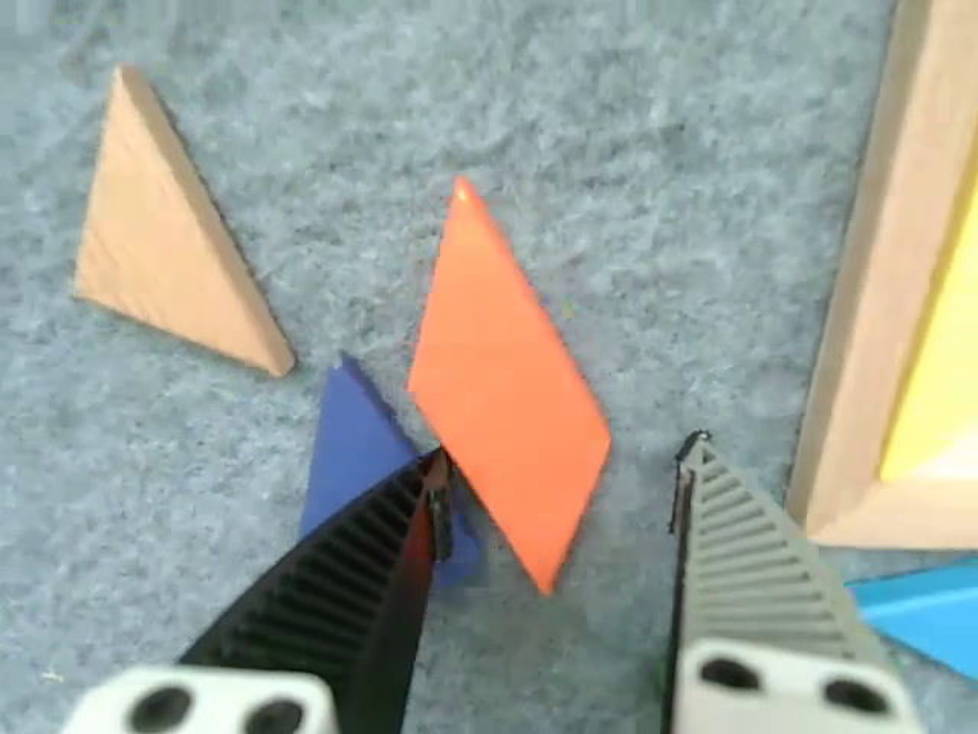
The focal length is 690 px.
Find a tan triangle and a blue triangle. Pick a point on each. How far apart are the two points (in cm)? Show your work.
Tan triangle: at (161, 260), depth ≈ 10.2 cm
Blue triangle: at (925, 610), depth ≈ 12.6 cm
Offset across the image ≈ 14.1 cm
Depth offset = 12.6 − 10.2 = 2.4 cm
Straight-line distance = √(offset across the image² + depth offset²) = √(14.1² + 2.4²) = 14.3 cm
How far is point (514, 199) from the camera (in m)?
0.106
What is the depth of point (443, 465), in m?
0.118
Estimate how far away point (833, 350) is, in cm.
11.3
